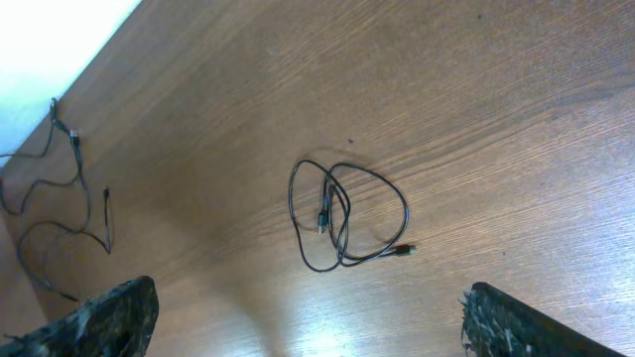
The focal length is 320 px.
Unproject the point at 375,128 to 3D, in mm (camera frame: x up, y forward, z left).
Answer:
(57, 373, -70)

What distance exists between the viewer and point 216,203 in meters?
0.498

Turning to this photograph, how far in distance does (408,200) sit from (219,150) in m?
0.279

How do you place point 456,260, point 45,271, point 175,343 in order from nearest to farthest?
point 456,260, point 175,343, point 45,271

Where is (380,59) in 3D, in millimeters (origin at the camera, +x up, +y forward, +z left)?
(132, 357, -73)

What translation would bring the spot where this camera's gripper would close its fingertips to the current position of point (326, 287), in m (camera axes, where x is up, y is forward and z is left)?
(-0.113, 0.342, -0.017)

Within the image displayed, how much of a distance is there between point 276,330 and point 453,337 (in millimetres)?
254

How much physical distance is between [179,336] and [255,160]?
387 millimetres

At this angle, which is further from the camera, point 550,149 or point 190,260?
point 190,260

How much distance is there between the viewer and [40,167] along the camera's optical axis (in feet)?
2.320

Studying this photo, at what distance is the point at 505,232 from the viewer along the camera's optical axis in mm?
332

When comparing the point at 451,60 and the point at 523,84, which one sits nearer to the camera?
the point at 523,84

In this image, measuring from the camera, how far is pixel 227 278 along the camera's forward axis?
20.24 inches

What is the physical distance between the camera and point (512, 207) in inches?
12.81

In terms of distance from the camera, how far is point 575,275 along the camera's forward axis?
312 millimetres

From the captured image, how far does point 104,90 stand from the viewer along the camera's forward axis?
0.570 m

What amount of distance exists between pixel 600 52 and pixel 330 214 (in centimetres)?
30.9

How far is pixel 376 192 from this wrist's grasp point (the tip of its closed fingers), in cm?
30.0

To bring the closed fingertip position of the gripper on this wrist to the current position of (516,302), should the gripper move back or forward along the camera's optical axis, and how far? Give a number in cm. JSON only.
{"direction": "back", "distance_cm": 1.8}

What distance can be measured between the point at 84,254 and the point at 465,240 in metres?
0.746

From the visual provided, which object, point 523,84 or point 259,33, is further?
point 259,33

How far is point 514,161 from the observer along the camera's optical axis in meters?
0.318

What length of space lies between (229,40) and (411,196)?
0.318 meters

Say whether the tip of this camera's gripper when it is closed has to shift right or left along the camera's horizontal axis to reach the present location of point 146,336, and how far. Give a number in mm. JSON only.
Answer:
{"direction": "left", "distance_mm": 47}

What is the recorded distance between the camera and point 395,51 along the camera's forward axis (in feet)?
1.146

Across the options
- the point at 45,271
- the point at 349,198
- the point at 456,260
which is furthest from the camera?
the point at 45,271

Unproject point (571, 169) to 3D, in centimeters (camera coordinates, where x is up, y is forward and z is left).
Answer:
(0.8, 29.9, -24.0)
